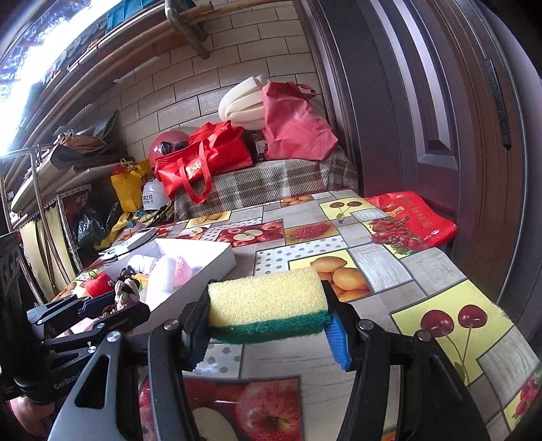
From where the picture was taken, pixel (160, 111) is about 977mm away.
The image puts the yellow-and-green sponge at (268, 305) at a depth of 96mm.
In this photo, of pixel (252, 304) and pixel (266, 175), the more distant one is pixel (266, 175).
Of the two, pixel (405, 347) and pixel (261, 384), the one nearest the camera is pixel (405, 347).
